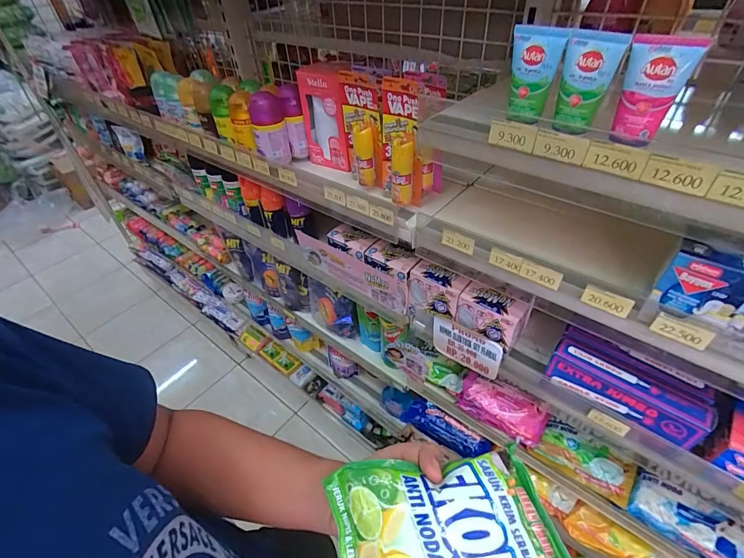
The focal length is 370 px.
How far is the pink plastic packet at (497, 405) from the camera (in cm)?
76.8
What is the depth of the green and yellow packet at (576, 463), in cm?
70.3
